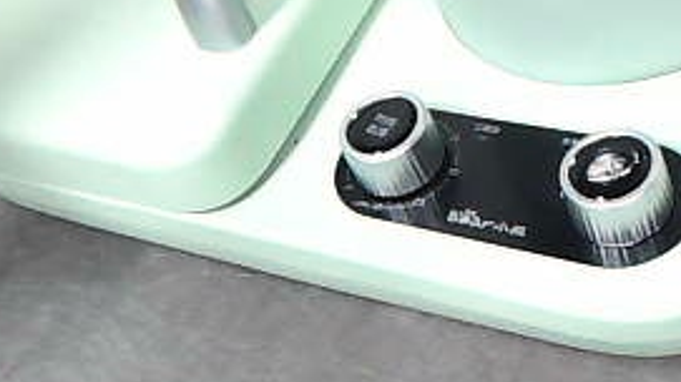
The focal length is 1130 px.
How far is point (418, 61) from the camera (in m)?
0.439
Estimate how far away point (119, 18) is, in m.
0.450
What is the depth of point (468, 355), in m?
0.420
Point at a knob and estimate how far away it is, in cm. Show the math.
Position in the image: (611, 174)
Edges: (616, 134), (616, 245)
Apparent span = 245 − 134 = 111 px
True span ≈ 3.6 cm
Depth = focal length × true span ÷ apparent span = 1130 × 3.6 ÷ 111 = 36.6 cm
